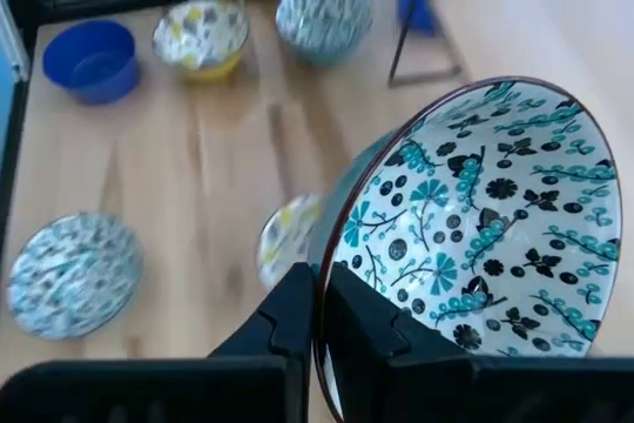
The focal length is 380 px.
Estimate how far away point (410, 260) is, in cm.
15.9
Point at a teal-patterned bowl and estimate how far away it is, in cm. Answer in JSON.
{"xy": [471, 221], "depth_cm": 16.1}
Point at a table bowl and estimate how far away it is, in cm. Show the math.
Location: (200, 37)
Edges: (153, 40), (244, 40)
Size in pixels = 244 − 153 = 91 px
Real size ≈ 11.8 cm
Distance from the camera = focal length × real size / size in pixels = 380 × 11.8 / 91 = 49.3 cm
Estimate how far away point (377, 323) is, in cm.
6.8
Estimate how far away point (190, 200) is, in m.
0.44
